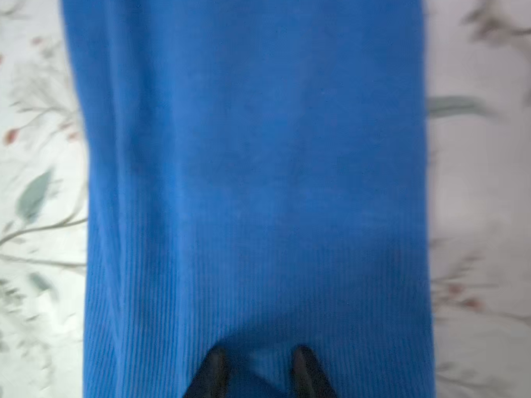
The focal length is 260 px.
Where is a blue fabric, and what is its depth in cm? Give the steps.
Location: (253, 104)
Edge pixels: (89, 226), (425, 215)
Size in the image = √((425 - 89)² + (226 - 215)²) = 336 px
True size ≈ 13.5 cm
Depth = focal length · true size / size in the image = 260 · 13.5 / 336 = 10.4 cm
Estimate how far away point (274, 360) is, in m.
0.096
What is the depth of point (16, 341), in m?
0.131
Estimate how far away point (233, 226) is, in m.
0.099
